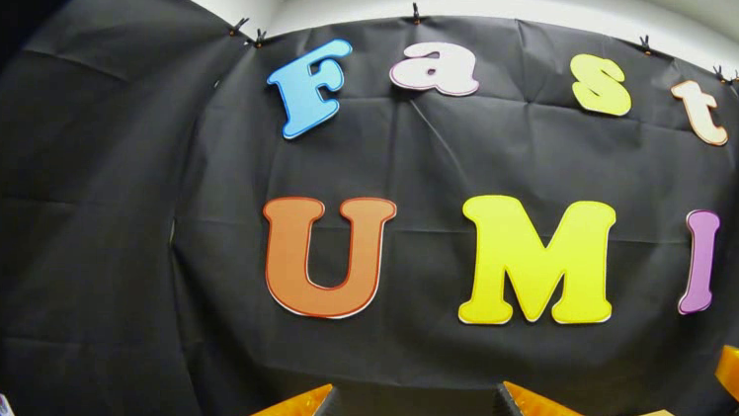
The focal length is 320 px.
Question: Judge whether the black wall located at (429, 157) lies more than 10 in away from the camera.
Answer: yes

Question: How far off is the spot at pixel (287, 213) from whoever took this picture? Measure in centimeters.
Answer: 72.7 cm

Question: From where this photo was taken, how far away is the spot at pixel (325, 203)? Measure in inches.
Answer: 28.2 in

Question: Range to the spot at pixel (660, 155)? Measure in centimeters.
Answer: 57.9 cm

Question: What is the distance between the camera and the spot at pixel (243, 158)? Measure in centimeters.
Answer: 79.5 cm

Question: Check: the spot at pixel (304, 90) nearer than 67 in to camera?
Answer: yes

